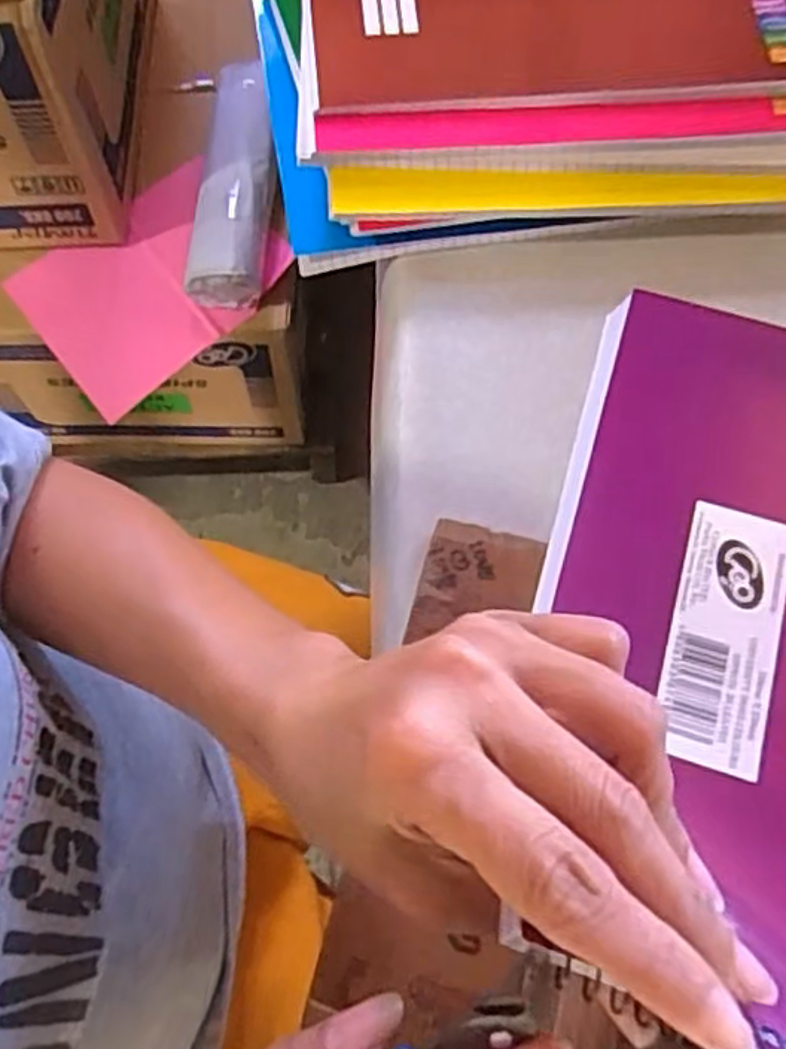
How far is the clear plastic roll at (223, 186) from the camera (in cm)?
93.3
